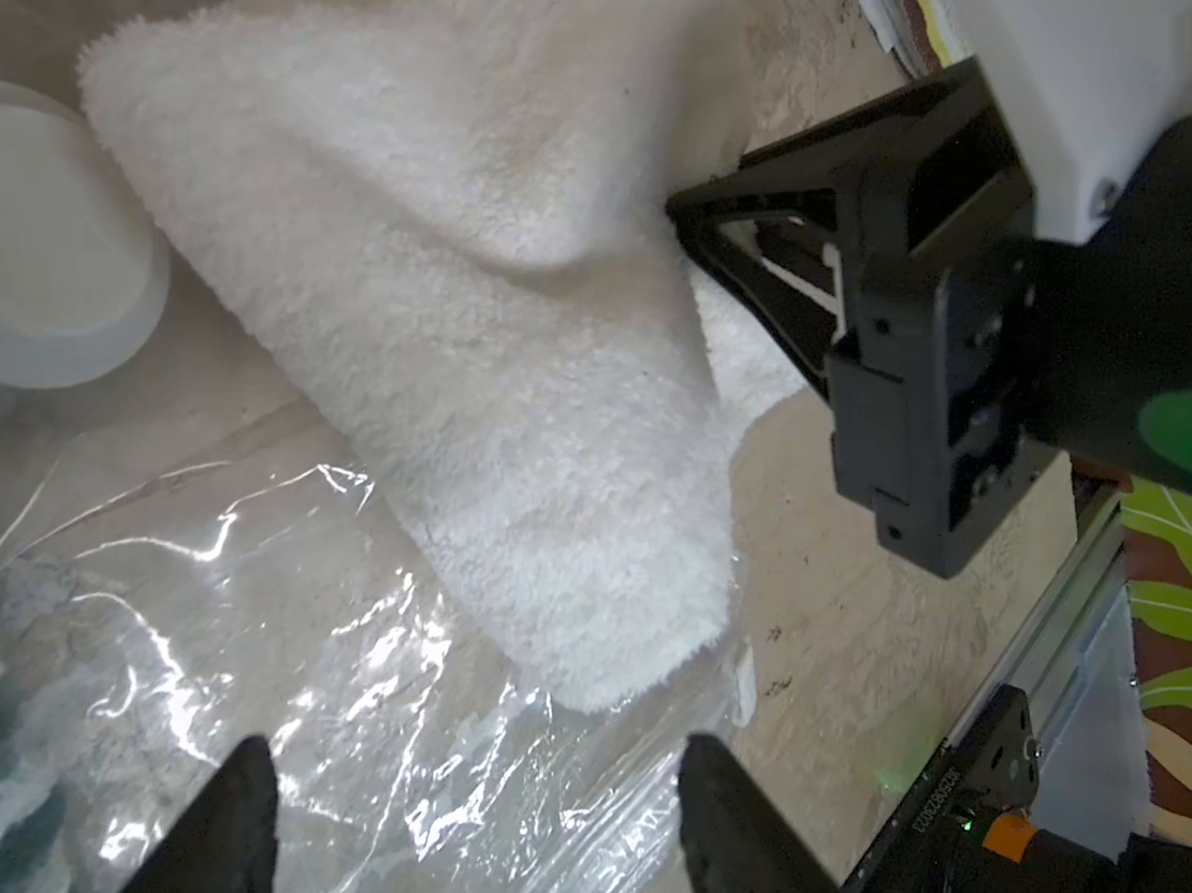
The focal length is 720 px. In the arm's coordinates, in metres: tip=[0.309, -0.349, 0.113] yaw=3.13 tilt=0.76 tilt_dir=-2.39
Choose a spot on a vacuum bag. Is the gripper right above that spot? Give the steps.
Vacuum bag: at (358, 629)
Going straight down, the gripper lands at: (261, 601)
Offset right in the image ≈ 0.026 m
Offset up in the image ≈ -0.012 m
Image right, in the arm's axes = (cos(yaw), sin(yaw)) = (cos(3.13), sin(3.13)) = (-1.000, 0.012)
Image up, in the arm's axes = (-sin(yaw), cos(yaw)) = (-0.012, -1.000)
Move = offset right × image right + offset up × image up = 0.026 × (-1.000, 0.012) + (-0.012) × (-0.012, -1.000) = (-0.026, 0.012) m
New position = tip + move = (0.309, -0.349) + (-0.026, 0.012) = (0.283, -0.337) m
Length of the move = √((-0.026)² + 0.012²) = 0.029 m
Lined up (within 0.02 m)? 0.029 ≥ 0.02, so no
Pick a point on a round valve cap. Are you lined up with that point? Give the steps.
Round valve cap: at (0, 229)
Going straight down, the gripper lands at: (261, 601)
Offset right in the image ≈ -0.054 m
Offset up in the image ≈ 0.073 m
Image right, in the arm's axes = (cos(yaw), sin(yaw)) = (cos(3.13), sin(3.13)) = (-1.000, 0.012)
Image up, in the arm's axes = (-sin(yaw), cos(yaw)) = (-0.012, -1.000)
Move = offset right × image right + offset up × image up = -0.054 × (-1.000, 0.012) + 0.073 × (-0.012, -1.000) = (0.053, -0.074) m
New position = tip + move = (0.309, -0.349) + (0.053, -0.074) = (0.362, -0.423) m
Length of the move = √(0.053² + (-0.074)²) = 0.091 m
Lined up (within 0.02 m)? 0.091 ≥ 0.02, so no
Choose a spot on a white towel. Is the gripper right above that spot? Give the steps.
White towel: at (435, 272)
Going straight down, the gripper lands at: (261, 601)
Offset right in the image ≈ 0.021 m
Offset up in the image ≈ 0.071 m
Image right, in the arm's axes = (cos(yaw), sin(yaw)) = (cos(3.13), sin(3.13)) = (-1.000, 0.012)
Image up, in the arm's axes = (-sin(yaw), cos(yaw)) = (-0.012, -1.000)
Move = offset right × image right + offset up × image up = 0.021 × (-1.000, 0.012) + 0.071 × (-0.012, -1.000) = (-0.022, -0.071) m
New position = tip + move = (0.309, -0.349) + (-0.022, -0.071) = (0.287, -0.420) m
Length of the move = √((-0.022)² + (-0.071)²) = 0.074 m
Lined up (within 0.02 m)? 0.074 ≥ 0.02, so no
